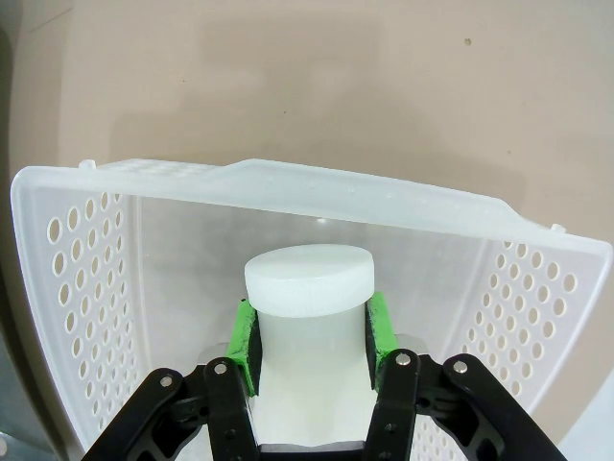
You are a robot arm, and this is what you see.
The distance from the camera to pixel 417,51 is 5.5 inches.
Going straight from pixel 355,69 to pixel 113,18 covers 4.5 inches.
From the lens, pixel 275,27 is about 5.1 inches away.
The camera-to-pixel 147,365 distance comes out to 7.2 inches.
